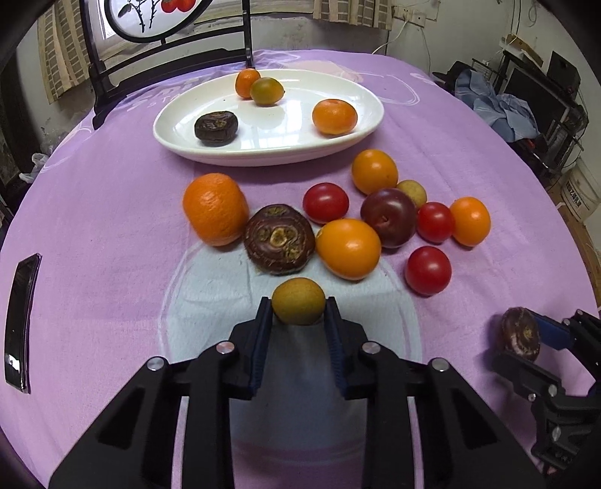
quick check: the white plate seen at (181, 124) or the plum seen at (389, 217) closer to cam?
A) the white plate
B) the plum
Answer: B
depth from camera for pixel (464, 373)
A) 101 millimeters
B) 48 millimeters
C) 23 millimeters
Answer: A
Please identify which of the small yellow-green fruit seen at (299, 306) and the counter seen at (113, 225) is nearest the camera.
A) the counter
B) the small yellow-green fruit
Answer: B
Is distance camera to pixel (319, 195) smaller than 300 millimeters?
A) Yes
B) No
Answer: A
How far from the camera would you say pixel (280, 230) is?
A) 264 millimeters
B) 186 millimeters
C) 132 millimeters
D) 373 millimeters
Answer: C
